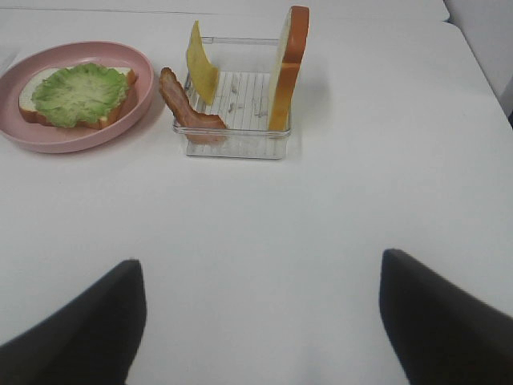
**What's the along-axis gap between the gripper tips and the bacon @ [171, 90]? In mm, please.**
343 mm.

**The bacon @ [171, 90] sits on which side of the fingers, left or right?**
Left.

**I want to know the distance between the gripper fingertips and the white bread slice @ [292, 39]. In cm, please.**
34 cm.

